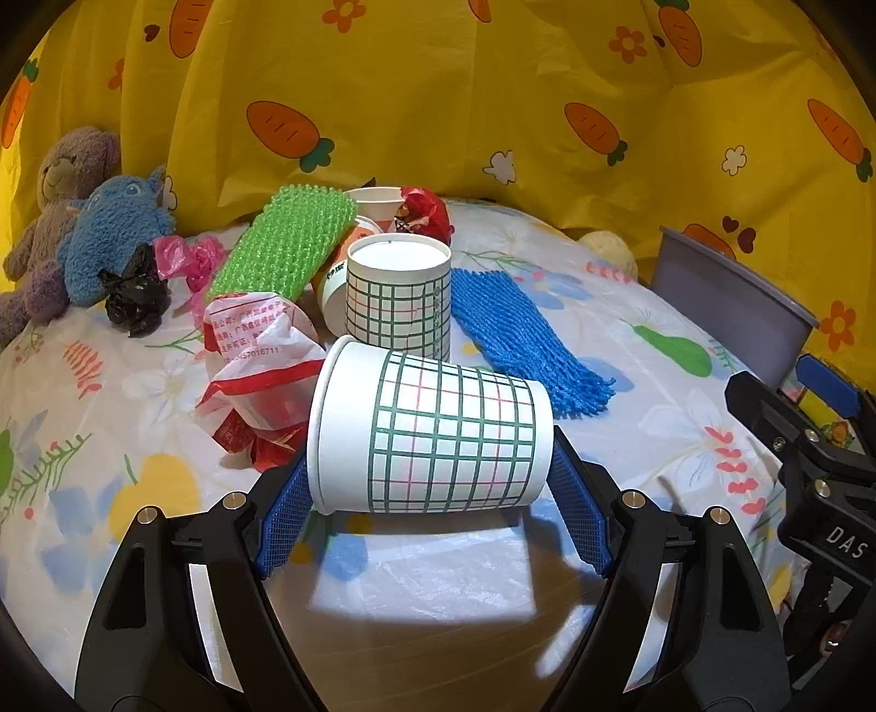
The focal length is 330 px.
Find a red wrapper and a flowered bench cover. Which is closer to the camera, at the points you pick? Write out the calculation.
Red wrapper: pixel (423, 210), depth ≈ 20.4 cm
Flowered bench cover: pixel (673, 433), depth ≈ 16.4 cm
Compare the depths: 16.4 < 20.4
Closer: flowered bench cover
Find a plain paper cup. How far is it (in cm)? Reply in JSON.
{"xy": [378, 204], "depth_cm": 24.3}
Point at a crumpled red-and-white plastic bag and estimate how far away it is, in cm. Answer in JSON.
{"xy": [257, 372], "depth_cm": 10.5}
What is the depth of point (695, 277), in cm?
27.3
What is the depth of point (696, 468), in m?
0.141
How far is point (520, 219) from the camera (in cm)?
44.8
